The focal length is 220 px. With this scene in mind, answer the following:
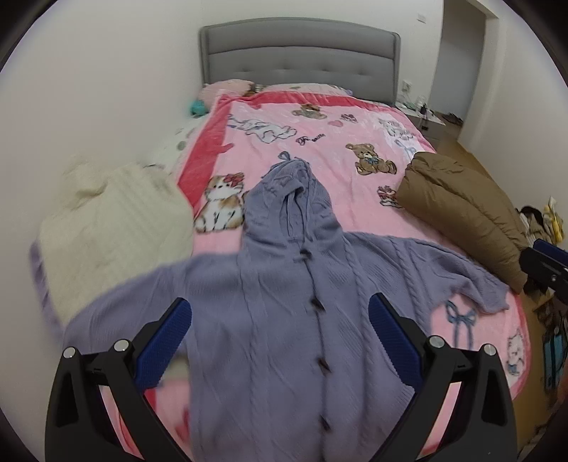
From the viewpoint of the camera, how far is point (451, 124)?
2.540 metres

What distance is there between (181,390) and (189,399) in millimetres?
26

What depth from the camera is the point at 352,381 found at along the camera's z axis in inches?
13.21

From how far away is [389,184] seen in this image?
696mm

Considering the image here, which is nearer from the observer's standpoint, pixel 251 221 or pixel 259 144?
pixel 251 221

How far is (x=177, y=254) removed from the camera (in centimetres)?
45.7

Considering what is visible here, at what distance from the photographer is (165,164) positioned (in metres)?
0.876

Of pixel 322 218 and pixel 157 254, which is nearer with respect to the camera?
pixel 157 254

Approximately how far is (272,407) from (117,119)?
1.027m

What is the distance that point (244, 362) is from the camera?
353mm

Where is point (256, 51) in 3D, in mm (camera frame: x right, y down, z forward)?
(-185, -1405, 1199)

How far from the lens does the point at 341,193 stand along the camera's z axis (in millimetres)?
663

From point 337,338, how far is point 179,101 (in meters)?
1.456

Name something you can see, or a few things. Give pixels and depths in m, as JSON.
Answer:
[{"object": "pink blanket", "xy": [320, 149], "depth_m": 0.821}]

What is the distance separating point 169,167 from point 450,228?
3.558ft

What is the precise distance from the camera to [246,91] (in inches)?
49.34

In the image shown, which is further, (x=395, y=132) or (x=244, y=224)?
(x=395, y=132)

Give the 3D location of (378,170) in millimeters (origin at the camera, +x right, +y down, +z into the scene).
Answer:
(362, -258, 743)
